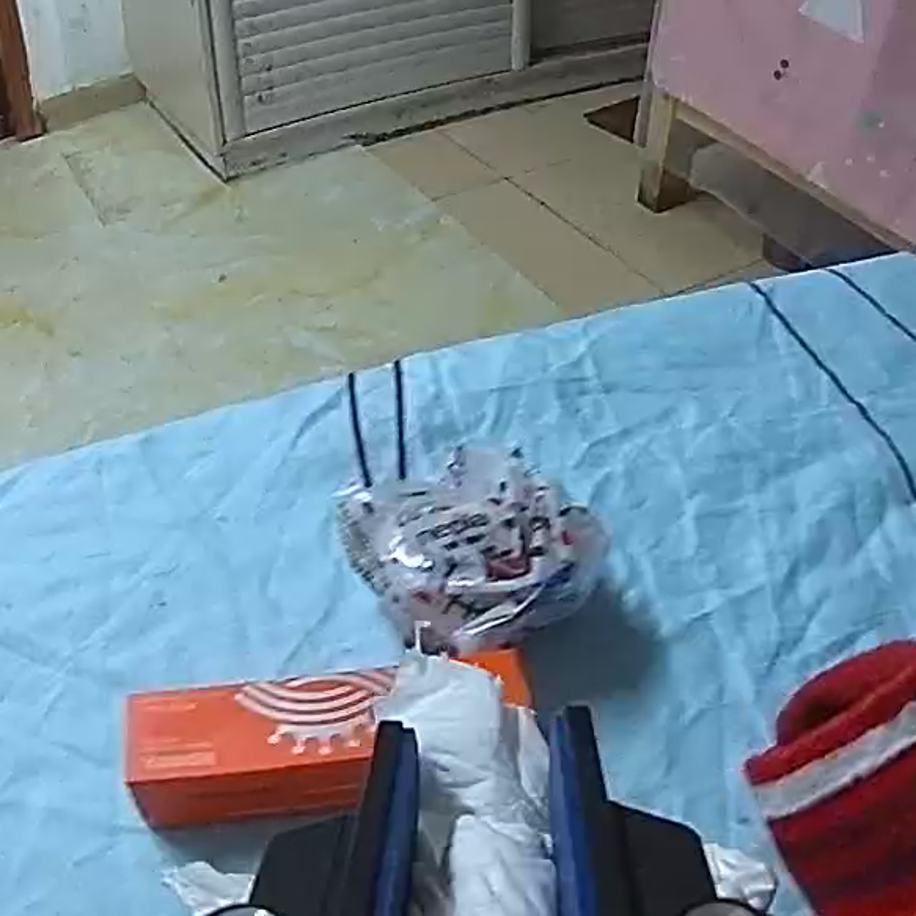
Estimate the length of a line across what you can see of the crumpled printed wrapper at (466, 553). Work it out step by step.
True size ≈ 5.8 cm
Endpoints: (372, 588), (588, 508)
Size in pixels = sqrt((588 - 372)^2 + (588 - 508)^2) = 230 px
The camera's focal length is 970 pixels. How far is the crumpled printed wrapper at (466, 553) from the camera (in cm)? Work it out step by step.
Distance = focal length * true size / size in pixels = 970 * 5.8 / 230 = 24.5 cm
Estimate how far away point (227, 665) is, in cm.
24.3
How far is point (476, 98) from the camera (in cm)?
210.8
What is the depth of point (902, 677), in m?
0.148
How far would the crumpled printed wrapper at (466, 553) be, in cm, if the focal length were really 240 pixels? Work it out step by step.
Distance = focal length * true size / size in pixels = 240 * 5.8 / 230 = 6.1 cm
